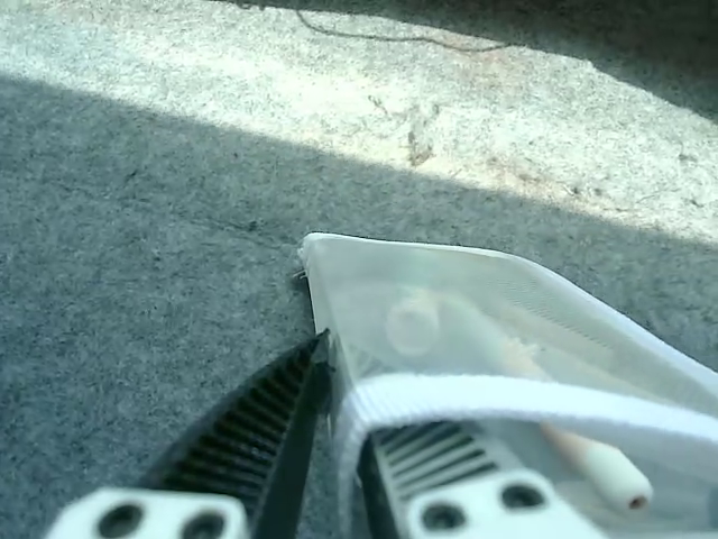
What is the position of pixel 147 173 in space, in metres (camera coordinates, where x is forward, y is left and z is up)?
(0.325, 0.135, 0.060)

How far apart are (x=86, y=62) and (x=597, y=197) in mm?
357

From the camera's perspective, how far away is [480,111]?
339 mm

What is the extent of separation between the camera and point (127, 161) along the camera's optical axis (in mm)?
329

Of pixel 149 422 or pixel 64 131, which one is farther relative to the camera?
pixel 64 131

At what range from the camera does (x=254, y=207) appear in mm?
315

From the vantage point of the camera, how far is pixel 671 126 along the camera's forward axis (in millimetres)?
332

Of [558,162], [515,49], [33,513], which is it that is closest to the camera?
[33,513]

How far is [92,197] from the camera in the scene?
320 millimetres

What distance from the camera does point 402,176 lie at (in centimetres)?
32.1

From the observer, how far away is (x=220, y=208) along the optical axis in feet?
1.035

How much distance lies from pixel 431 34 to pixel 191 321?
0.256 m

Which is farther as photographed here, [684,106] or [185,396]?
[684,106]

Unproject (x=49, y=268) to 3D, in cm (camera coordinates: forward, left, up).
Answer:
(30.4, 18.4, -0.1)

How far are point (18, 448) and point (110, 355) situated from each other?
65mm

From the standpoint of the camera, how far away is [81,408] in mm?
275

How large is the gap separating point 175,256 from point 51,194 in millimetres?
94
